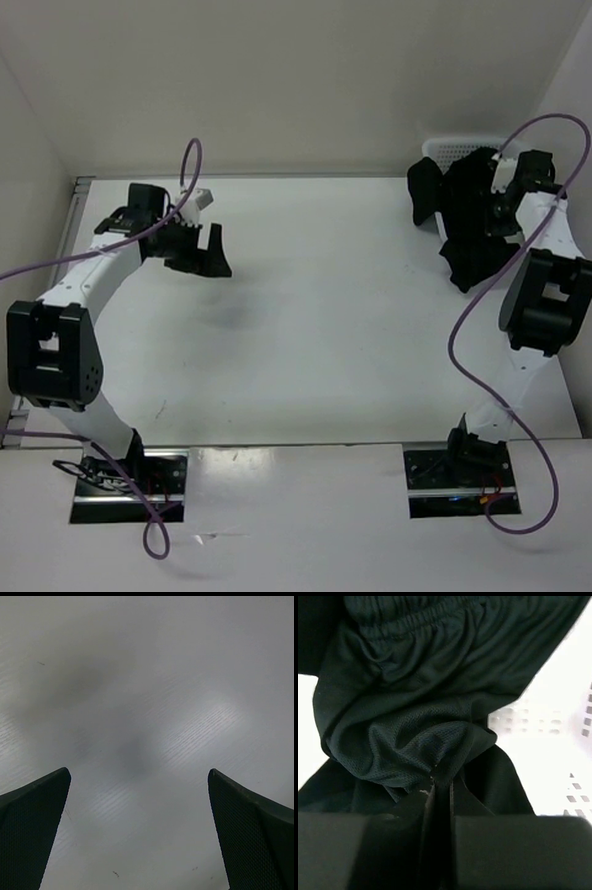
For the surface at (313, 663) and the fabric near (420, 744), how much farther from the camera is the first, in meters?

About 0.024 metres.

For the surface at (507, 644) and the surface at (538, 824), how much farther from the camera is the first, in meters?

About 0.152 metres.

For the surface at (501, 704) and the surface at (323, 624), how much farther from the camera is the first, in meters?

About 0.033 metres.

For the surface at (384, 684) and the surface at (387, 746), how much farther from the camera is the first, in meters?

About 0.025 metres.

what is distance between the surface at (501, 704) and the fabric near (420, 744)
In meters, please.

About 0.086 metres.

